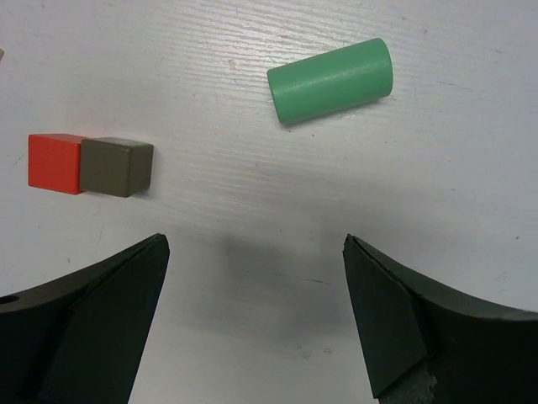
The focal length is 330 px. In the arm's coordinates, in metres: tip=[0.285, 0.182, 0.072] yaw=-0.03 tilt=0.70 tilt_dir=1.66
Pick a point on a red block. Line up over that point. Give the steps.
Red block: at (55, 151)
Where the gripper would land: (268, 215)
Error right in the picture ≈ -0.115 m
Error up in the picture ≈ 0.039 m
Picture right, in the arm's axes = (cos(yaw), sin(yaw)) = (cos(-0.03), sin(-0.03)) = (1.000, -0.030)
Picture up, in the arm's axes = (-sin(yaw), cos(yaw)) = (0.030, 1.000)
Move = error right × picture right + error up × picture up = -0.115 × (1.000, -0.030) + 0.039 × (0.030, 1.000) = (-0.114, 0.042) m
Goal = tip + move = (0.285, 0.182) + (-0.114, 0.042) = (0.171, 0.224) m
Distance to move = √((-0.114)² + 0.042²) = 0.121 m
Lined up before moving (within 0.02 m)? 0.121 ≥ 0.02, so no
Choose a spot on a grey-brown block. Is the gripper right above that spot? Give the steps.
Grey-brown block: at (114, 164)
Where the gripper would land: (268, 215)
Error right in the picture ≈ -0.081 m
Error up in the picture ≈ 0.033 m
Picture right, in the arm's axes = (cos(yaw), sin(yaw)) = (cos(-0.03), sin(-0.03)) = (1.000, -0.030)
Picture up, in the arm's axes = (-sin(yaw), cos(yaw)) = (0.030, 1.000)
Move = error right × picture right + error up × picture up = -0.081 × (1.000, -0.030) + 0.033 × (0.030, 1.000) = (-0.080, 0.035) m
Goal = tip + move = (0.285, 0.182) + (-0.080, 0.035) = (0.205, 0.217) m
Distance to move = √((-0.080)² + 0.035²) = 0.087 m
Lined up (within 0.02 m)? 0.087 ≥ 0.02, so no
